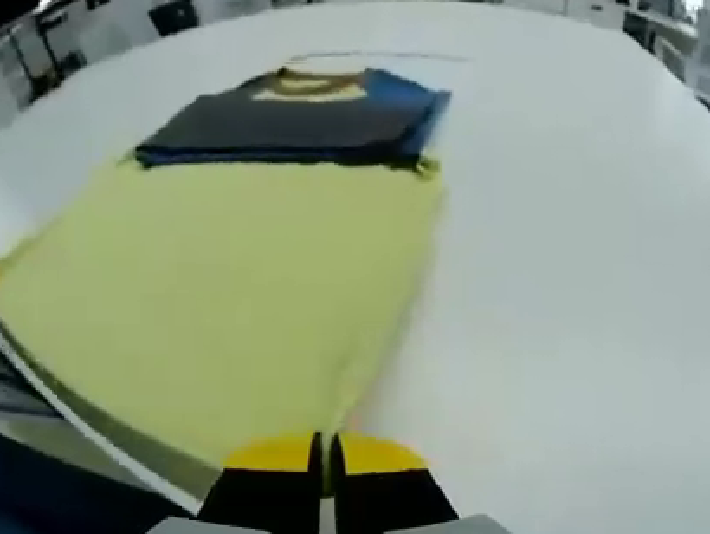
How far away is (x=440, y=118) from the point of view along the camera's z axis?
32.9 cm

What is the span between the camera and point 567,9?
1.504 m

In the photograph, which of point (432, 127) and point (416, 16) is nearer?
point (432, 127)

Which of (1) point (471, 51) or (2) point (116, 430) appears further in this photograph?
(1) point (471, 51)

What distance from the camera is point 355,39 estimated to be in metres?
0.579

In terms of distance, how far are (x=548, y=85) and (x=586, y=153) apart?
16.9 cm

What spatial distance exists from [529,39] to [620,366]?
647 millimetres

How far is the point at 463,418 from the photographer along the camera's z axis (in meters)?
0.150

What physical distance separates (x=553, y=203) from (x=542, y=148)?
0.081m

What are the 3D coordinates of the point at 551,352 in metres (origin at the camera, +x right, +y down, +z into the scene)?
(0.100, 0.043, 0.164)

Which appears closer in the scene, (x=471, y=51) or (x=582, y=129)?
(x=582, y=129)

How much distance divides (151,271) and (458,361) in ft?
0.644

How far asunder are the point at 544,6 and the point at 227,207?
2340mm

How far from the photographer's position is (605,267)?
0.193 meters

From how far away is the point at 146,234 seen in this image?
0.248 m

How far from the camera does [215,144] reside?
0.323 m

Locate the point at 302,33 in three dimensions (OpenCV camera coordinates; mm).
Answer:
(-104, -501, 669)

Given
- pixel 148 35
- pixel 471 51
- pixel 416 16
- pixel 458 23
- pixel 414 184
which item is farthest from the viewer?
pixel 148 35

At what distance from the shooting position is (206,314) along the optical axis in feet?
0.619

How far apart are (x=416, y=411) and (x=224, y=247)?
0.154m

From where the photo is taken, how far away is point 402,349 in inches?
6.94

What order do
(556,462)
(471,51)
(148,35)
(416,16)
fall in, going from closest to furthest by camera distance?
(556,462) < (471,51) < (416,16) < (148,35)

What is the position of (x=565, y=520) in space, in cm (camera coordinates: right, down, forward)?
(9.2, 10.6, 10.9)
